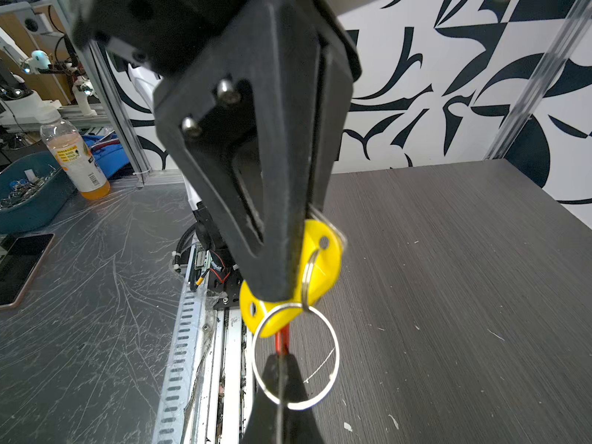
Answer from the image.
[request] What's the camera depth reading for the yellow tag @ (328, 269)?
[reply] Along the camera's viewing axis, the yellow tag @ (328, 269) is 7.4 cm out.
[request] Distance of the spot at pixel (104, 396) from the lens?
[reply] The camera is separated from the spot at pixel (104, 396) by 32.1 cm.
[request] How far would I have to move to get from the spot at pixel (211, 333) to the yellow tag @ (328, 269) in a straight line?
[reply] As the crow flies, the spot at pixel (211, 333) to the yellow tag @ (328, 269) is 37.5 cm.
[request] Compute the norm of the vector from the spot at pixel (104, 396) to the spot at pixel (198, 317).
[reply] The spot at pixel (104, 396) and the spot at pixel (198, 317) are 14.9 cm apart.
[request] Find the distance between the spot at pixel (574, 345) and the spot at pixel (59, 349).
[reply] Going straight from the spot at pixel (574, 345) to the spot at pixel (59, 349) covers 78.3 cm.
